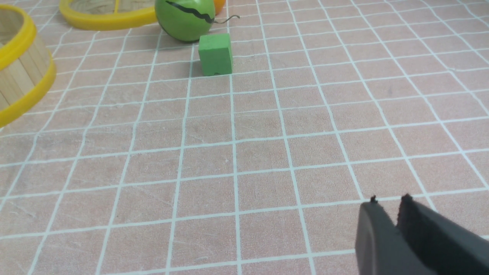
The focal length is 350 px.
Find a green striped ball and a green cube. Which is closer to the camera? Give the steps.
Green striped ball: pixel (185, 19), depth ~ 44.0 cm
Green cube: pixel (216, 54), depth ~ 39.6 cm
Compare the depths: 39.6 < 44.0
Answer: green cube
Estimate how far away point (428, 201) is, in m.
0.261
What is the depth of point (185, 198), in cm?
27.9
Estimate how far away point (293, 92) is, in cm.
37.5
